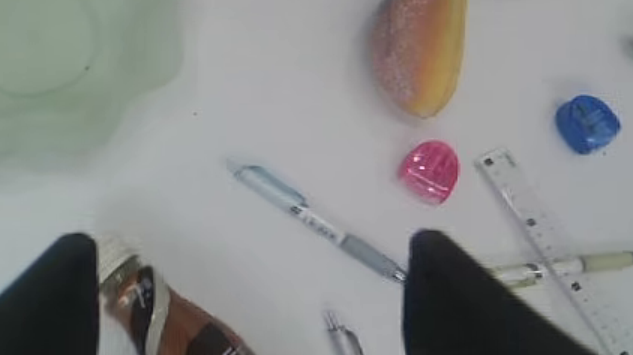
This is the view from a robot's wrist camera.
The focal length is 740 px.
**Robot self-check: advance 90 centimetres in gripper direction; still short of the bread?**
No.

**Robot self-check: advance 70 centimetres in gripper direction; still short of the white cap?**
No.

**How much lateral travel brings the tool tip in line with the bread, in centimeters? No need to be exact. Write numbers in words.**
Right by twelve centimetres.

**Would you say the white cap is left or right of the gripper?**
Left.

